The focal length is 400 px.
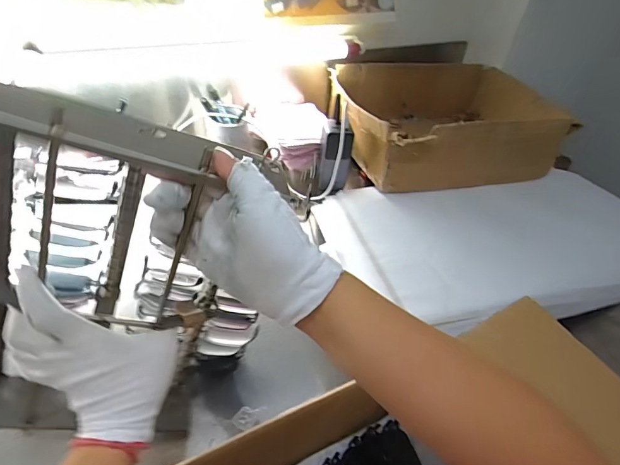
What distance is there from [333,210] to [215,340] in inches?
13.78

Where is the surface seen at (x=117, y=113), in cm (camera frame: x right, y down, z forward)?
(-15.7, -9.7, 32.5)

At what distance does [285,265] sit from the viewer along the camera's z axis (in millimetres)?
250

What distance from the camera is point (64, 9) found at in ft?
2.035

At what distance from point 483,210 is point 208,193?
1.972 feet

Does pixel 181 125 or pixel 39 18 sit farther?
pixel 181 125

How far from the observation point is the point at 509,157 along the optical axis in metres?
0.804

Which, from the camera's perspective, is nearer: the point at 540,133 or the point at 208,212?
the point at 208,212

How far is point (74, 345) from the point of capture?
286 millimetres

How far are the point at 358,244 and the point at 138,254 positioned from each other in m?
0.364

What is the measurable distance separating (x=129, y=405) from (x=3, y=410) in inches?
7.26

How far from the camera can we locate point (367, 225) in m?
0.701

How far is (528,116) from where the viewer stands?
0.940 metres

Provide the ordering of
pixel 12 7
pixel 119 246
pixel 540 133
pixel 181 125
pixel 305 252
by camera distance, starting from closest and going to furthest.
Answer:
1. pixel 305 252
2. pixel 119 246
3. pixel 12 7
4. pixel 540 133
5. pixel 181 125

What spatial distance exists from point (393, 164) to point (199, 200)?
1.742 ft

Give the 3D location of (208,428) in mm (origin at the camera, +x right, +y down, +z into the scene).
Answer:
(-165, 321, 641)

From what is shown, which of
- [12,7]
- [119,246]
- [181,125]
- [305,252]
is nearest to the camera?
[305,252]

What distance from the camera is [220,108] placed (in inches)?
32.23

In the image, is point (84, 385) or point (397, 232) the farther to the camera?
point (397, 232)

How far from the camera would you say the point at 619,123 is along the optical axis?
1.136 metres

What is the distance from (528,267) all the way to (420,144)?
11.12 inches

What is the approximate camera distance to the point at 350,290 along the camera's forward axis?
27.2 centimetres

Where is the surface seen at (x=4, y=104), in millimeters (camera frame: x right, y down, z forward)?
(-195, -82, 257)
